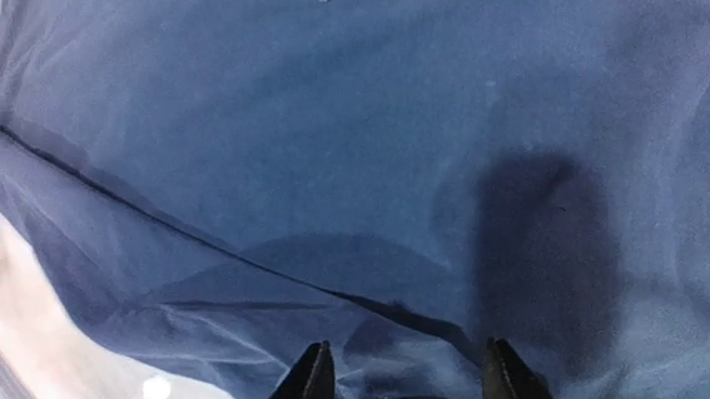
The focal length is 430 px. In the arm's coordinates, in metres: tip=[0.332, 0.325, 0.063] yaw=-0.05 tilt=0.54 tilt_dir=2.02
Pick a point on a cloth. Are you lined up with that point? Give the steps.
Cloth: at (398, 103)
Spot straight below the gripper: (447, 298)
Error right in the picture ~ -0.015 m
Error up in the picture ~ 0.068 m
Picture right, in the arm's axes = (cos(yaw), sin(yaw)) = (cos(-0.05), sin(-0.05)) = (0.999, -0.050)
Picture up, in the arm's axes = (-sin(yaw), cos(yaw)) = (0.050, 0.999)
Move = error right * picture right + error up * picture up = -0.015 * (0.999, -0.050) + 0.068 * (0.050, 0.999) = (-0.012, 0.069) m
New position = tip + move = (0.332, 0.325) + (-0.012, 0.069) = (0.320, 0.394) m
Length of the move = sqrt((-0.012)**2 + 0.069**2) = 0.070 m
Lined up (within 0.02 m)? 0.070 >= 0.02, so no
